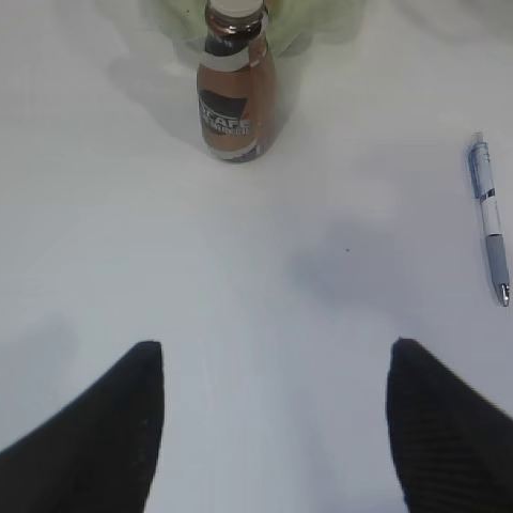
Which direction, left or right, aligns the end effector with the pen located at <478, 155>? Right.
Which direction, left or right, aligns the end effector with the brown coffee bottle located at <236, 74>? Left.
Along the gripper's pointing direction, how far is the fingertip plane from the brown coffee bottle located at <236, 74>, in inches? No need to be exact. Roughly 10 inches.
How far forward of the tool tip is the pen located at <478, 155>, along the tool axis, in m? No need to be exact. Roughly 0.33 meters.
